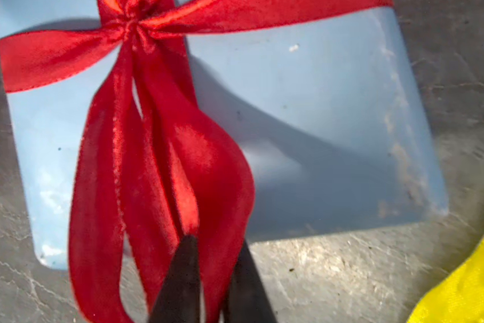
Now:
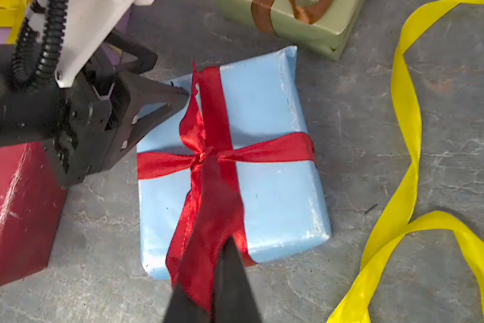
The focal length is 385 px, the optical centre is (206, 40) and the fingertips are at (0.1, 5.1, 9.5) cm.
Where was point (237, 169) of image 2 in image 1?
[191, 53]
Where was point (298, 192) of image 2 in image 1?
[349, 95]
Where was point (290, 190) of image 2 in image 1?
[329, 91]
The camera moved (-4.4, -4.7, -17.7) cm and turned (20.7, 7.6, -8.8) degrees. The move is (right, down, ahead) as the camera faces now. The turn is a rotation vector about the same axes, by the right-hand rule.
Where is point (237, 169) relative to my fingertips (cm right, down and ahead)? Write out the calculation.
Match in image 1: (191, 53)
Lens distortion: small
Corrected for the turn = (191, 53) rotated by (-20.7, -7.6, 8.8) degrees = (122, 194)
Shift in x = 122 − 237 = -115 px
Pixels from centre = 122 − 206 = -84 px
Depth = (focal length × move right − pixels from centre × move ahead) ÷ shift = (385 × (-4.4) − (-84) × (-17.7)) ÷ (-115) = (-1694 − 1486.8) ÷ (-115) = -3180.8 ÷ (-115) = 27.7 cm
Right of the camera ≈ 2.2 cm
Down from the camera ≈ 8.6 cm
From the fingertips = (right, down, depth) − fingertips = (2.2, 8.6, 27.7) − (0.1, 5.1, 9.5) = (2.1, 3.5, 18.2) cm
Would the fingertips close on that exact spot? no
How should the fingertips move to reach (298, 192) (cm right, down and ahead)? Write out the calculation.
Match in image 1: (349, 95)
Lens distortion: small, but non-square pixels can throw off triangulation
Depth ≈ 26.0 cm
Right of the camera ≈ 6.2 cm
Down from the camera ≈ 9.5 cm
From the fingertips = (right, down, depth) − fingertips = (6.2, 9.5, 26.0) − (0.1, 5.1, 9.5) = (6.1, 4.4, 16.5) cm
Would the fingertips close on that exact spot? no
